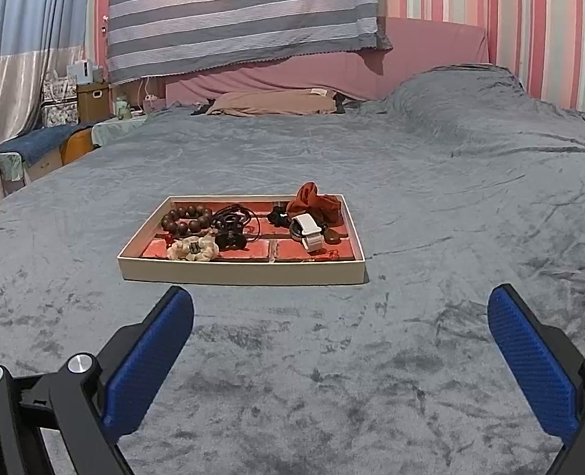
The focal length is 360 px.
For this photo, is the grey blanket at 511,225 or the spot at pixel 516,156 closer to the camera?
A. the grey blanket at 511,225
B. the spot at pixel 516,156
A
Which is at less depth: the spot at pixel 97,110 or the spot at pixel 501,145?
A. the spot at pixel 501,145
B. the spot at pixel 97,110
A
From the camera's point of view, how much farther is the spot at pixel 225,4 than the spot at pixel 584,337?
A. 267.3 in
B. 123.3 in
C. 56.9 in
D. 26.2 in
C
